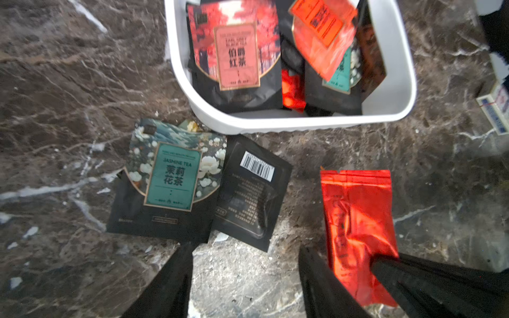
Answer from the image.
To reach the black barcode tea bag at (257, 172), the red sachet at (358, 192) would have to move horizontally in the image, toward the left.
In the image, the sideways direction away from the box at (387, 105) for the gripper is left.
toward the red sachet, the camera-relative depth direction for the black barcode tea bag at (257, 172): closer
In image terms, the vertical direction the box at (387, 105) must move to reach the black barcode tea bag at (257, 172) is down.
In this shot, the vertical image direction of the box at (387, 105) with respect to the red sachet is up.
the red sachet is the destination; in depth from the camera, the box at (387, 105) goes closer
